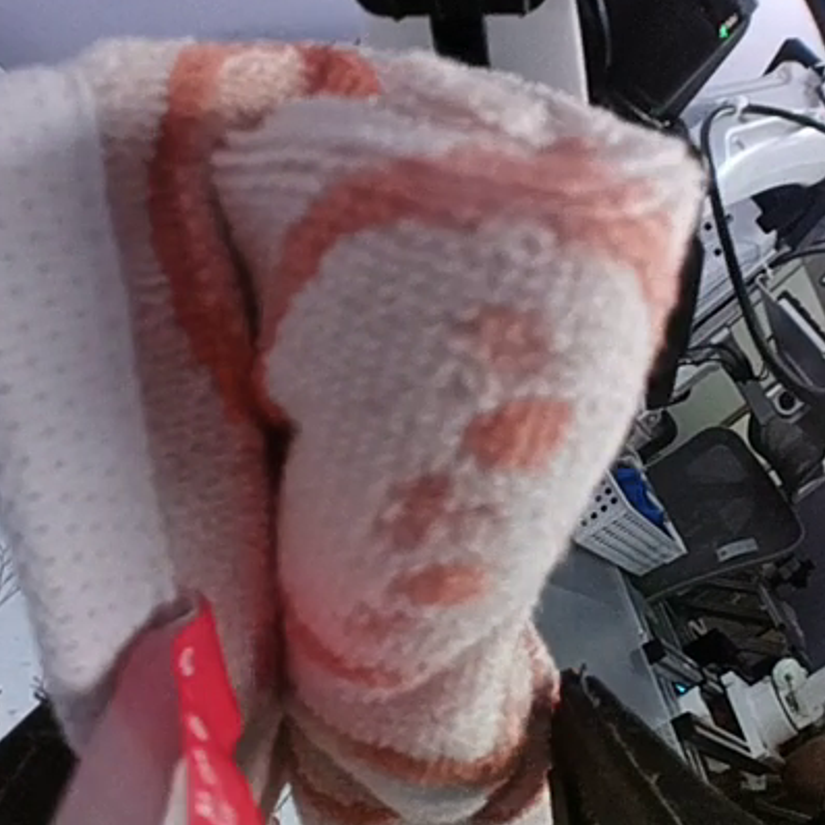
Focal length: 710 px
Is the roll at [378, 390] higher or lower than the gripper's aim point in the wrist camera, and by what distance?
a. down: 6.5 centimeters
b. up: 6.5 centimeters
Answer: b
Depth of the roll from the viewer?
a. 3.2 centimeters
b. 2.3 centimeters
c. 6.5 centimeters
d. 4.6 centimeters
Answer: d
